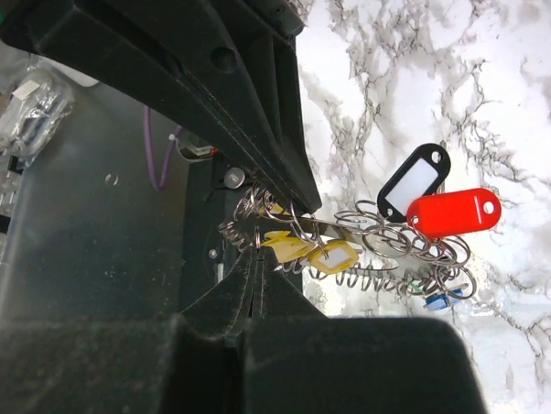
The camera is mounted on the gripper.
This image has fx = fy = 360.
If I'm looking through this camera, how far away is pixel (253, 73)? The camera's distance to pixel (253, 73) comes out to 15.4 centimetres.
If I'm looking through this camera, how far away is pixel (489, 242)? The camera's distance to pixel (489, 242) comes out to 34.0 centimetres.
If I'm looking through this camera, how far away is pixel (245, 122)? The camera's distance to pixel (245, 122) comes out to 13.6 centimetres.
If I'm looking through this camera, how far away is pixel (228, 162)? The camera's distance to pixel (228, 162) comes out to 48.5 centimetres.
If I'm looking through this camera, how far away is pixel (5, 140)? The camera's distance to pixel (5, 140) comes out to 63.5 centimetres.
